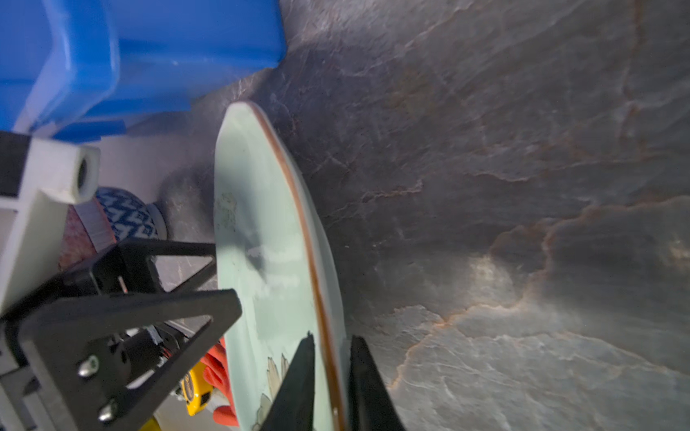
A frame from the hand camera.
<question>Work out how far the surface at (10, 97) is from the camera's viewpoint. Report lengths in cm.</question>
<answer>Somewhere near 26.6 centimeters.</answer>
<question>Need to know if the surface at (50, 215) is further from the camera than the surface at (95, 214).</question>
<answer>no</answer>
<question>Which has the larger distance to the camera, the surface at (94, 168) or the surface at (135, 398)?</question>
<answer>That would be the surface at (94, 168).</answer>
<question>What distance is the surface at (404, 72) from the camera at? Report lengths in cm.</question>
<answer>Around 11.6 centimeters.</answer>
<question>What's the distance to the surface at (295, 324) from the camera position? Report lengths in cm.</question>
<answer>The camera is 13.7 centimeters from the surface at (295, 324).</answer>
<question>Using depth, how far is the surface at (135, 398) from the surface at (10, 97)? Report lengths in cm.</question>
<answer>I get 35.2 centimeters.</answer>
